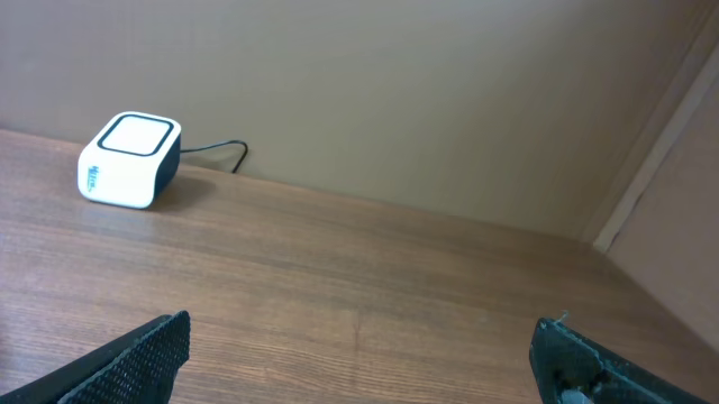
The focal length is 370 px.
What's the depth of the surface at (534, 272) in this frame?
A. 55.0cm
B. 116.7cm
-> A
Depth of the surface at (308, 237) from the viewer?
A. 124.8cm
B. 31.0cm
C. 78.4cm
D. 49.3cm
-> D
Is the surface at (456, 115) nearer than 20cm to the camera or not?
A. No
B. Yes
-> A
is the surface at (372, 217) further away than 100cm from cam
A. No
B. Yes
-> A
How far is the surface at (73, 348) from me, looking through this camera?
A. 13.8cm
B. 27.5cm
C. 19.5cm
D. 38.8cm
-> B
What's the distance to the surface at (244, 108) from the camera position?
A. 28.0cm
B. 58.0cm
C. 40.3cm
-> B
